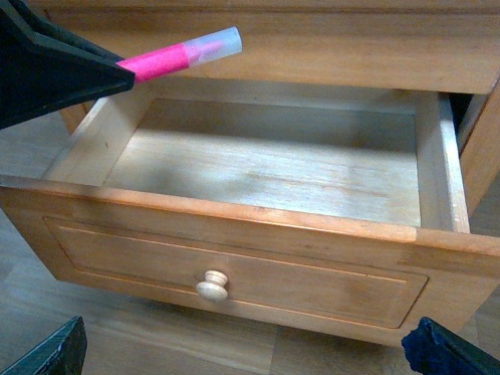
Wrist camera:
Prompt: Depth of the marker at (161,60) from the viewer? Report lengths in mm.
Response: 242mm, roughly.

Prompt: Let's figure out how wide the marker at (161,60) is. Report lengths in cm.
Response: Something like 1.5cm.

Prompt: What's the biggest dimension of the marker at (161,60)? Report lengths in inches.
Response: It's about 2.8in long.

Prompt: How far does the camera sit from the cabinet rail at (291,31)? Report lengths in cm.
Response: The depth is 31.2cm.

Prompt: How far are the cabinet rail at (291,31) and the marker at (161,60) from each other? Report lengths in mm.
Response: 129mm

